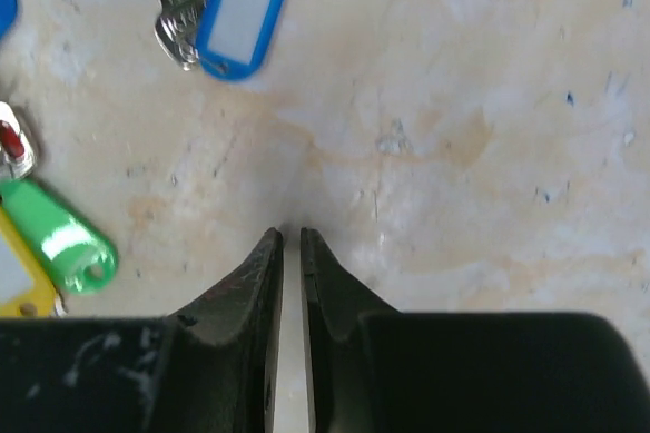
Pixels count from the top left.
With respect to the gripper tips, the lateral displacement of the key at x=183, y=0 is 1.4 in left.
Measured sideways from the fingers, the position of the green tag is 2.9 in left.
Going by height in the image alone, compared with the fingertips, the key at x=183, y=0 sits higher.
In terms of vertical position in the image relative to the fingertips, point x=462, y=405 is further down.
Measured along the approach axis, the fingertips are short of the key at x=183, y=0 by 2.0 in.
